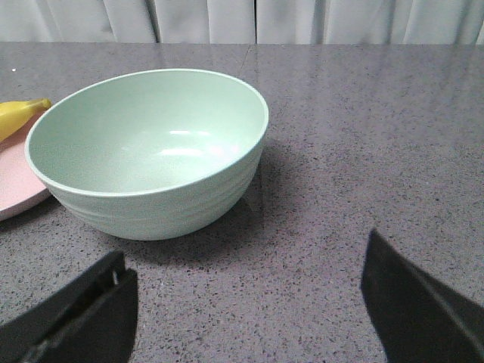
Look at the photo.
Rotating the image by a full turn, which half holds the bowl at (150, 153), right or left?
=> left
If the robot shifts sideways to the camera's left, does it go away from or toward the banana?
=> toward
